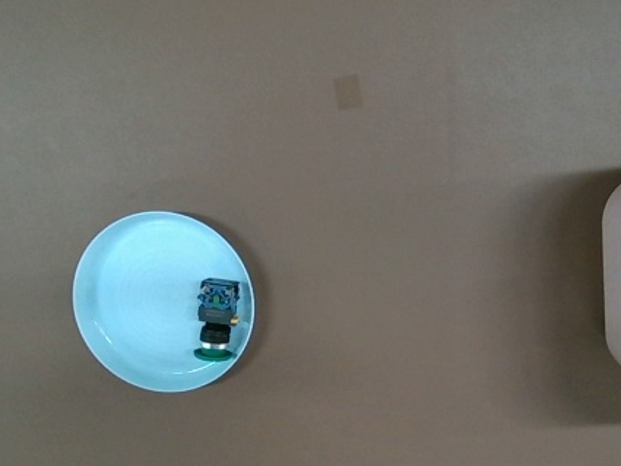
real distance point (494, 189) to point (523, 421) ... 0.238m
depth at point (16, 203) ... 0.592m
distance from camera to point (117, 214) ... 0.581m
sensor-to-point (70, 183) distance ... 0.583m
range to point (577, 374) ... 0.543m
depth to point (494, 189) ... 0.537m
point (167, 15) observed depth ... 0.558m
